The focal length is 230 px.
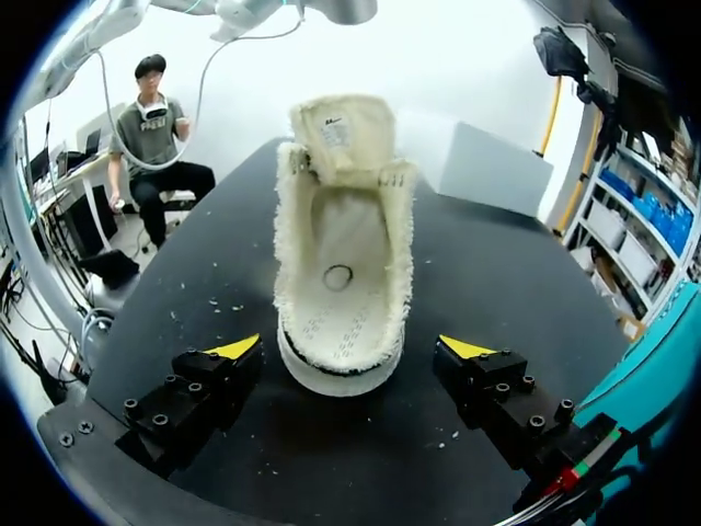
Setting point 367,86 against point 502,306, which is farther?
point 367,86

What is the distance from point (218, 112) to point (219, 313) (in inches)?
61.63

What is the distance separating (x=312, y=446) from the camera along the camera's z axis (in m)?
0.093

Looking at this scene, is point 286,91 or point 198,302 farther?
point 286,91

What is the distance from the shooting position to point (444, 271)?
0.223 metres

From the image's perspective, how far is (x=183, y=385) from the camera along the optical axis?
0.058 metres

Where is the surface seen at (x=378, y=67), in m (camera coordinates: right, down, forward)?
(0.144, -1.107, 0.986)

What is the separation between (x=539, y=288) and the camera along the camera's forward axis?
0.222m

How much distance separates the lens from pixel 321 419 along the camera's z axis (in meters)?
0.106

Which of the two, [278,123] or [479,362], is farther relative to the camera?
[278,123]

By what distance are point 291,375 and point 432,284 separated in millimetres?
144

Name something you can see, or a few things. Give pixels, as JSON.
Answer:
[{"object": "shoe", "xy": [346, 252]}]

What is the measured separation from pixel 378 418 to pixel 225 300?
0.135 metres

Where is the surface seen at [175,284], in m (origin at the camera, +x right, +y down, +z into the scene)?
(-0.154, 0.021, 0.158)

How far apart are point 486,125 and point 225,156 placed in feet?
5.809

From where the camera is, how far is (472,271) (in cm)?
22.9

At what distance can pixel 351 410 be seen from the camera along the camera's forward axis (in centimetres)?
11.3

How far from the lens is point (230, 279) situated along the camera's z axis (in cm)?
17.3
